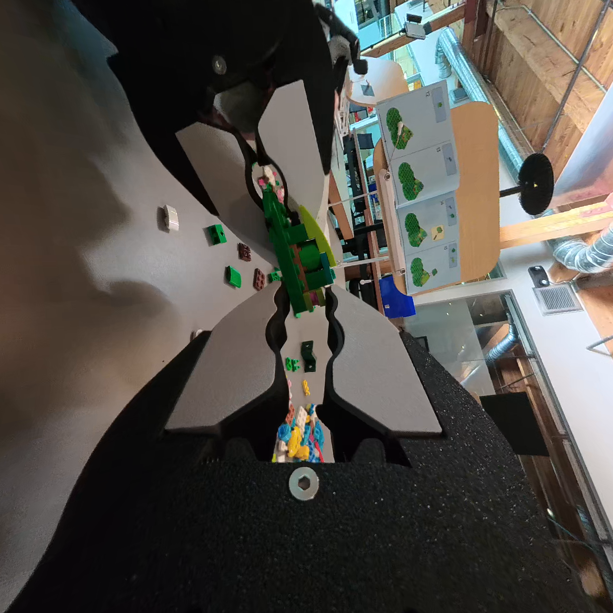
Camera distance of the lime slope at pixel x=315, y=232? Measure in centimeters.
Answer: It's roughly 12.5 cm from the lens.
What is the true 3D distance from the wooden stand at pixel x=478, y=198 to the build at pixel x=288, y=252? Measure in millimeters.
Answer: About 569 mm apart.
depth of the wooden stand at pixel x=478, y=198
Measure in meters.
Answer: Roughly 0.520 m.
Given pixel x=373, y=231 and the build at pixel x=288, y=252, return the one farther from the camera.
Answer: I'd go with pixel x=373, y=231.
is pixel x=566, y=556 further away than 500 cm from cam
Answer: Nope.
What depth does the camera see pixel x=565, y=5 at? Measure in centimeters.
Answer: Somewhere near 318.5 cm.
